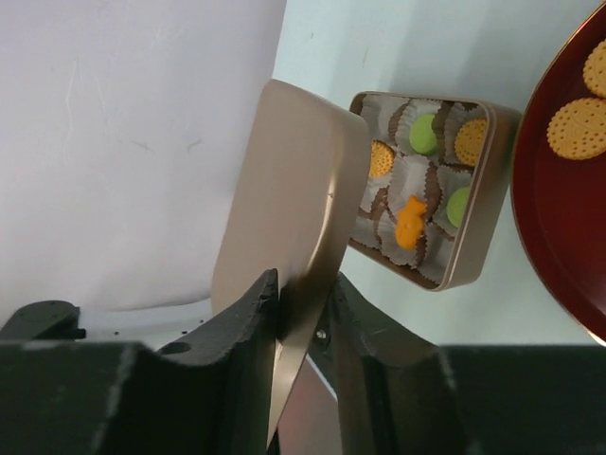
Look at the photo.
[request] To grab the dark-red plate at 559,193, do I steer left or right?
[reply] right
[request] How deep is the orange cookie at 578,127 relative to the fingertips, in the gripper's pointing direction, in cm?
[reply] around 16.4cm
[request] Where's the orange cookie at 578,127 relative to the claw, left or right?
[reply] right
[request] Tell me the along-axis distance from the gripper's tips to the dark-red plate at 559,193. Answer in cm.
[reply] around 14.0cm
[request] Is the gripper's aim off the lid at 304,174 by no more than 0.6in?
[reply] no
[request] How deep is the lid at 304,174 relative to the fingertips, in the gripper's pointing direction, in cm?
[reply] around 2.8cm
